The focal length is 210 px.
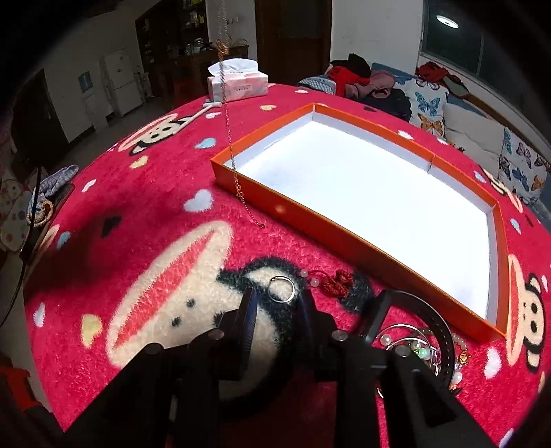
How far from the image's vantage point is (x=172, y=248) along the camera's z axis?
160 mm

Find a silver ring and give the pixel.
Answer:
(281, 288)

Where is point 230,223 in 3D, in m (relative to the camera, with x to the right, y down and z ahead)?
(-0.038, -0.013, 0.174)

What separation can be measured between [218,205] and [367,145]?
0.207m

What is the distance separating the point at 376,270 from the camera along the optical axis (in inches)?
5.34

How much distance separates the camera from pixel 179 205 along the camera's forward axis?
0.621 ft

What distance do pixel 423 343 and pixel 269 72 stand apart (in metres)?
2.701

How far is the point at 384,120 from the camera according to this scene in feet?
1.052

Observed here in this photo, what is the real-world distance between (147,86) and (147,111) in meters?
1.151

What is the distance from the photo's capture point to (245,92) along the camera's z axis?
370mm

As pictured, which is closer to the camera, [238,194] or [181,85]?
[238,194]

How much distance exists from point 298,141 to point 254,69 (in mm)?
298

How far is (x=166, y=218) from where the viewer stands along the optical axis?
0.180 metres

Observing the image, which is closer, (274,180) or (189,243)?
(189,243)

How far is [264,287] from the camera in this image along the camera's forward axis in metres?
0.140

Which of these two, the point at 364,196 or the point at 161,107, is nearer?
the point at 364,196

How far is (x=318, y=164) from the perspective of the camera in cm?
21.7

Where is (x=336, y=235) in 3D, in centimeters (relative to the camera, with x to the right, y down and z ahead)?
(4.1, -0.2, 13.9)
